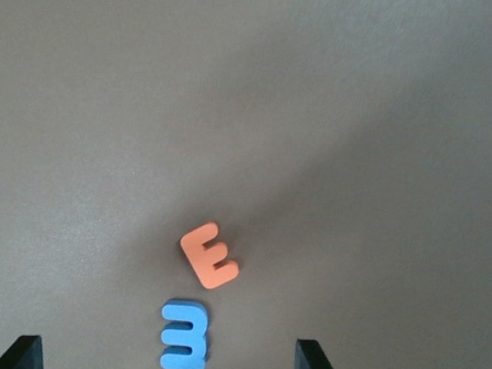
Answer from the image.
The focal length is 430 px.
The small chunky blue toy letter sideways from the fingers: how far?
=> Right: 0.4 centimeters
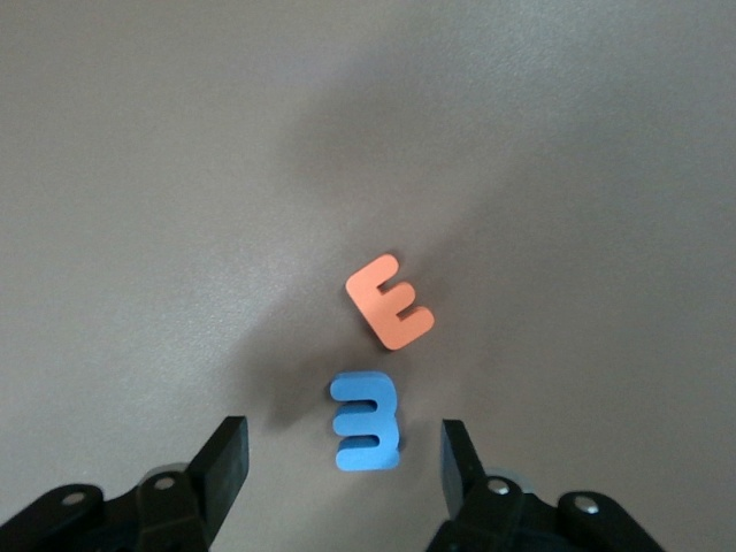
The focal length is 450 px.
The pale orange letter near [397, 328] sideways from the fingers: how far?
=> Right: 2.0 centimeters
